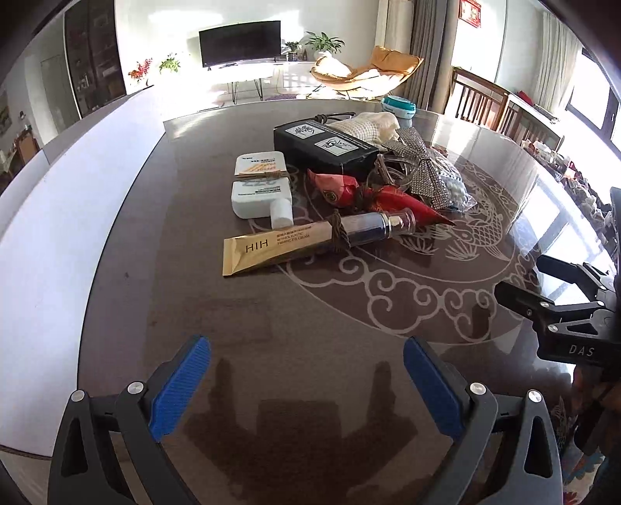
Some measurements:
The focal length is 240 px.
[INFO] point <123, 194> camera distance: 8.1in
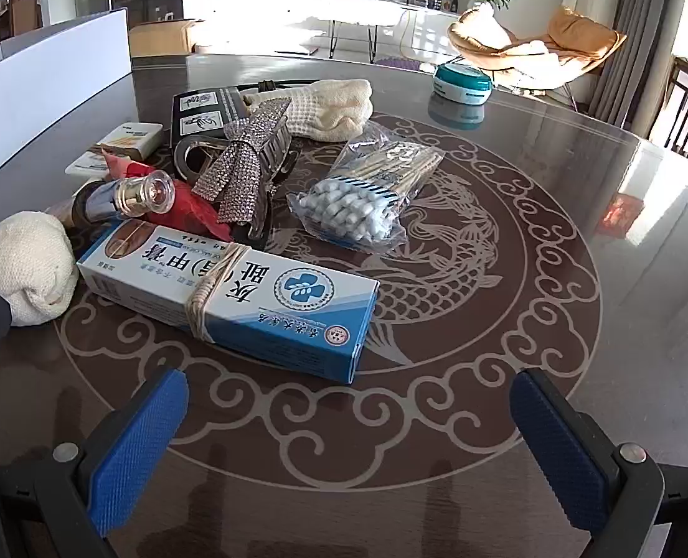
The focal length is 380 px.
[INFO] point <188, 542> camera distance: 4.1in
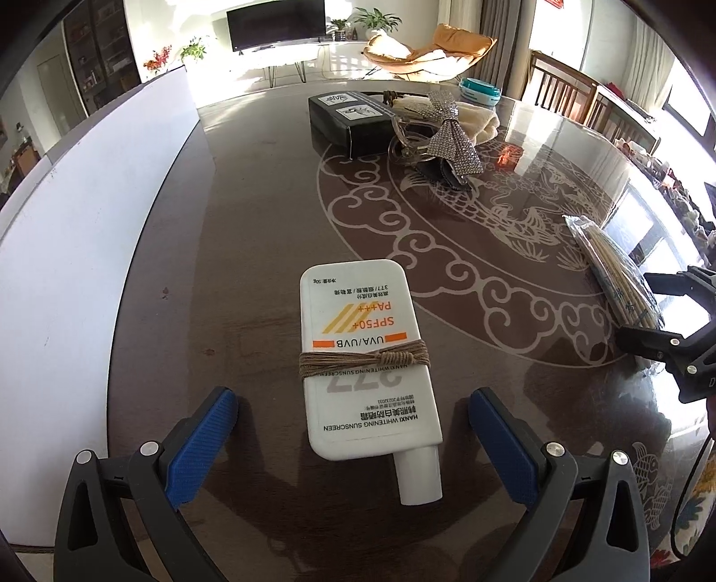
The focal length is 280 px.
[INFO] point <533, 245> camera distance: 6.3in
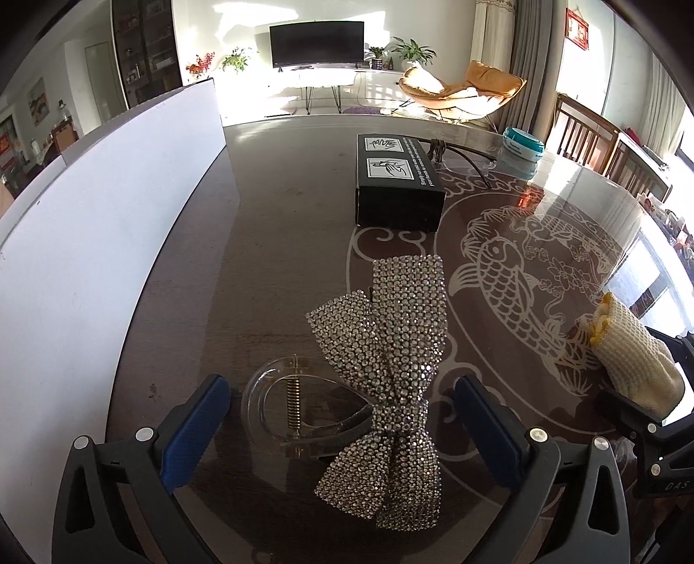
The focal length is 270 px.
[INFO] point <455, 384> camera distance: 4.6in
